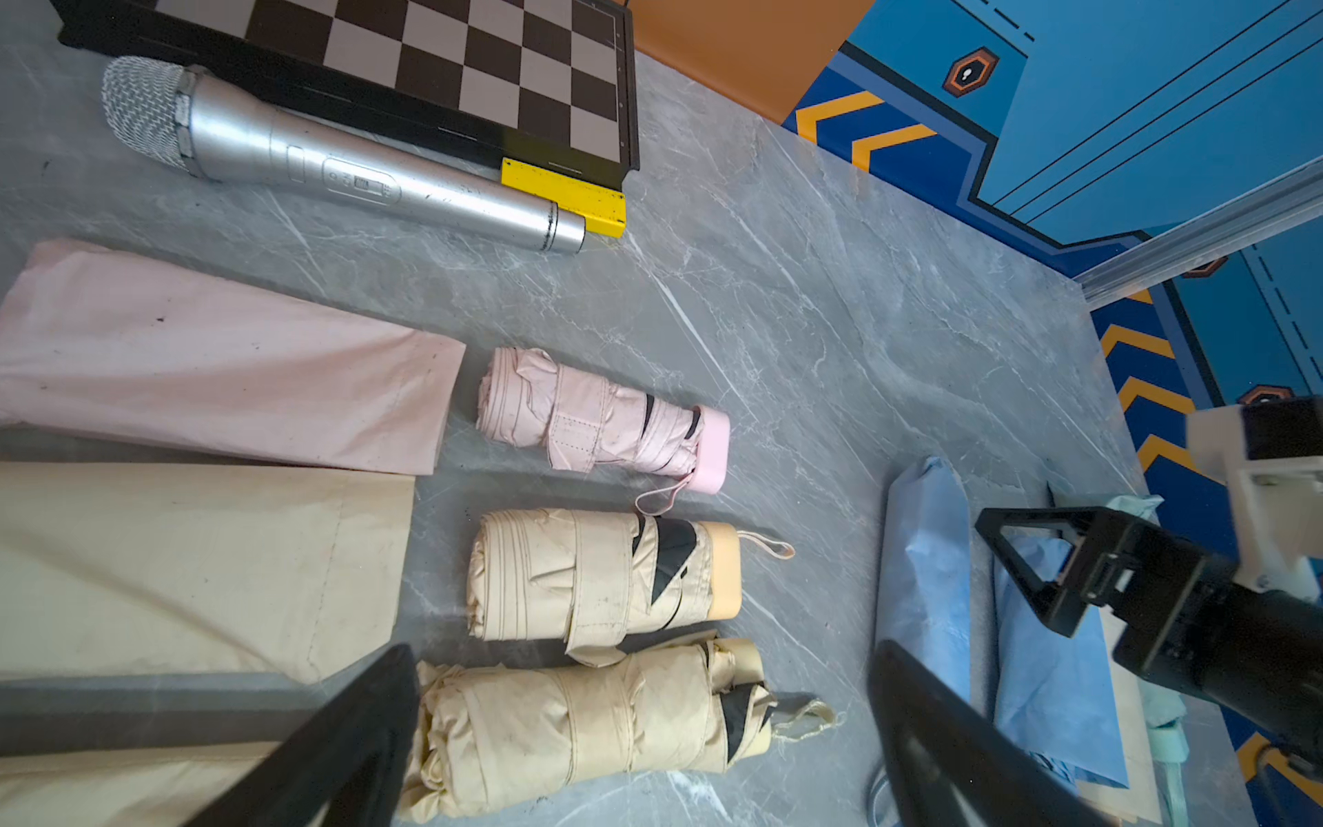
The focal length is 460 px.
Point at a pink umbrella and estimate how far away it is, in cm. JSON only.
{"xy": [601, 416], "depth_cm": 26.3}
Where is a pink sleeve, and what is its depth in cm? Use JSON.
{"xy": [214, 364], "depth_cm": 21.6}
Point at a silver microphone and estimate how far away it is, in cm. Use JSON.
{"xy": [343, 165], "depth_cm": 25.2}
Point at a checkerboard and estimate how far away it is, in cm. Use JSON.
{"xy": [428, 50], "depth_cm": 29.2}
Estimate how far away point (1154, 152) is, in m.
0.54
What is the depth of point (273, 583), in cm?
19.3
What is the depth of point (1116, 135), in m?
0.52
